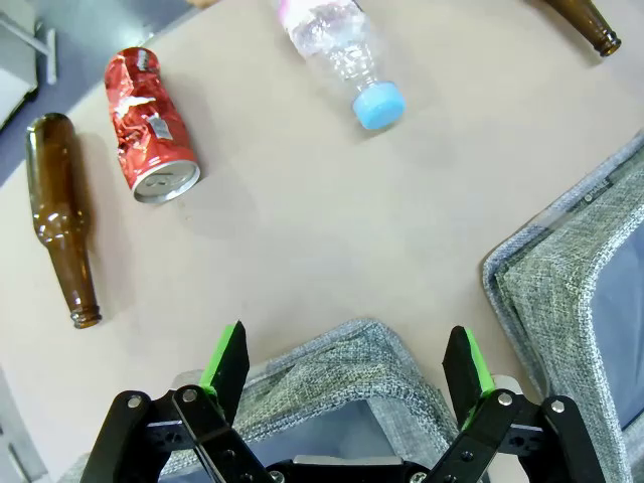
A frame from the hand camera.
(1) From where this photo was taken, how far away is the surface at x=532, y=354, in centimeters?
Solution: The camera is 20.9 cm from the surface at x=532, y=354.
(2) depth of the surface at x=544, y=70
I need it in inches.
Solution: That's 9.1 in.
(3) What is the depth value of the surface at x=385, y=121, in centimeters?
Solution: It's 22.7 cm away.
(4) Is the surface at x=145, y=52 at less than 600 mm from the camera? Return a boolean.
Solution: true
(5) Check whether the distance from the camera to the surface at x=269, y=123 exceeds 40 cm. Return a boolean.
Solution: false
